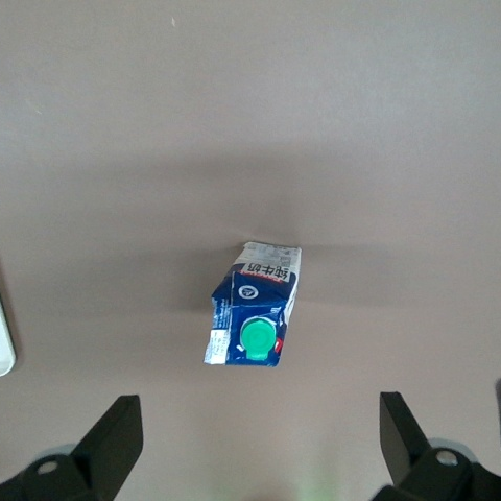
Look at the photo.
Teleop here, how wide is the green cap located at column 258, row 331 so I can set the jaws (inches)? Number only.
1.3
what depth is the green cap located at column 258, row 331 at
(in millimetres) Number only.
368
